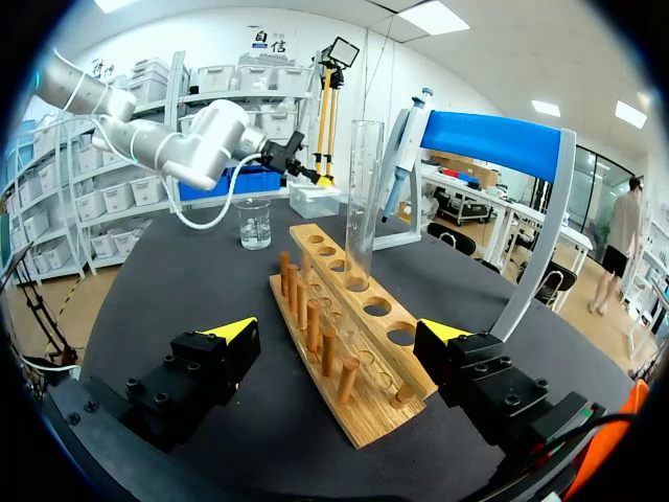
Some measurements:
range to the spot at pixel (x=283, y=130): 1538 millimeters
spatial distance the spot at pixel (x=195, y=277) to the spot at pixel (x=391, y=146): 389 millimeters
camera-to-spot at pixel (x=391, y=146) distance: 347 millimeters
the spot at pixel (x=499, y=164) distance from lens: 202 millimeters
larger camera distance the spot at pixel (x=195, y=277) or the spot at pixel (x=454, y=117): the spot at pixel (x=195, y=277)
